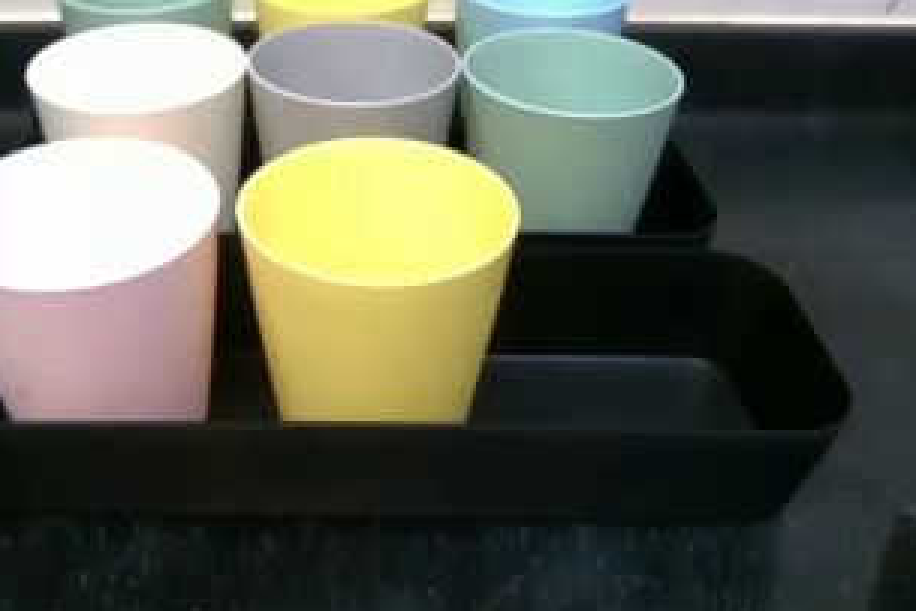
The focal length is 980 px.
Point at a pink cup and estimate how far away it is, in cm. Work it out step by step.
Location: (73, 230)
Edges: (75, 142), (75, 419)
Apparent size = 419 - 142 = 277 px
True size ≈ 7.8 cm
Distance = focal length * true size / apparent size = 980 * 7.8 / 277 = 27.6 cm
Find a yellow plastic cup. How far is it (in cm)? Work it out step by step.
Location: (375, 218)
Edges: (376, 139), (376, 419)
Apparent size = 419 - 139 = 280 px
True size ≈ 8.1 cm
Distance = focal length * true size / apparent size = 980 * 8.1 / 280 = 28.4 cm
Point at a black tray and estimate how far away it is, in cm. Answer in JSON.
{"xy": [664, 389], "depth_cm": 32.3}
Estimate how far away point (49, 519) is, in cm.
27.9
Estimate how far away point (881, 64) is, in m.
0.488
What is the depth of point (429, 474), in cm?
26.1
